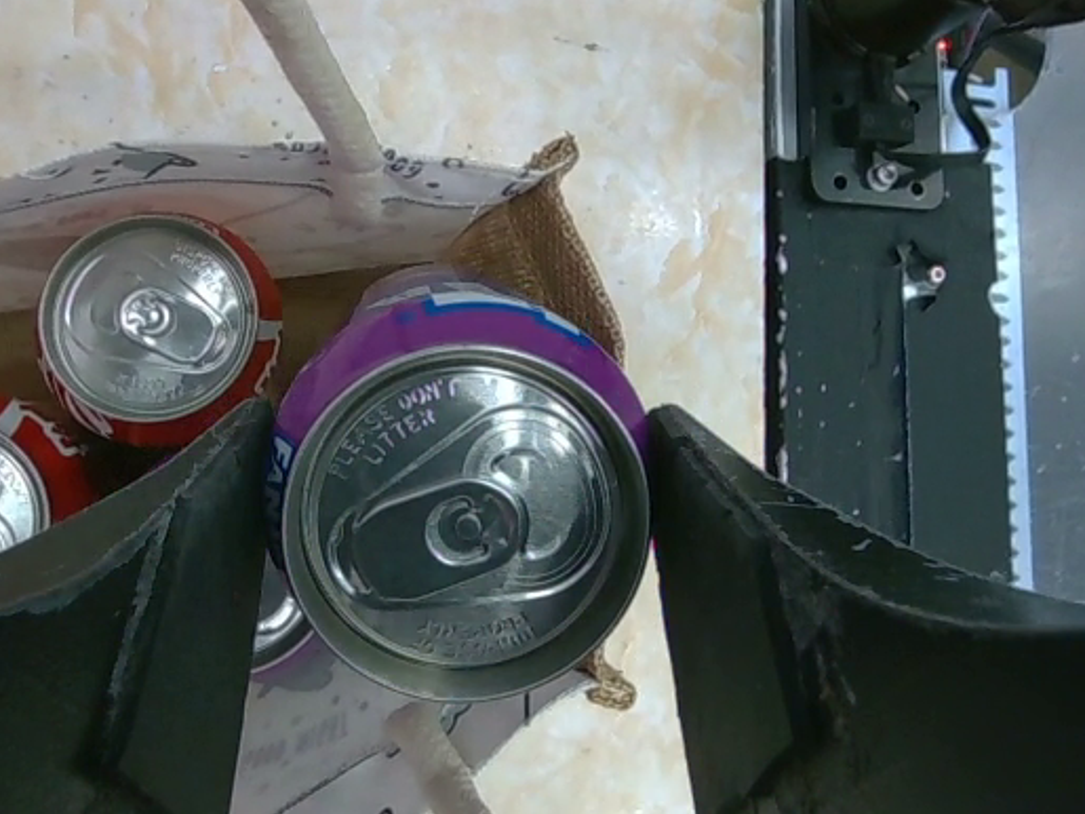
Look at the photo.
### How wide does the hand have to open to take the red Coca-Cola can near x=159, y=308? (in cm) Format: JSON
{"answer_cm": 5.9}

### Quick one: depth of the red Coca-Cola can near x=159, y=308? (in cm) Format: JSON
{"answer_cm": 21.1}

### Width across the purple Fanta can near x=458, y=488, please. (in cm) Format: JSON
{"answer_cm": 5.9}

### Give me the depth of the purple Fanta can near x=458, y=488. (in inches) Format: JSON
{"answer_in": 4.6}

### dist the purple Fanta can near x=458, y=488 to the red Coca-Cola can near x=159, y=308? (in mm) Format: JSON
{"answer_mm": 125}

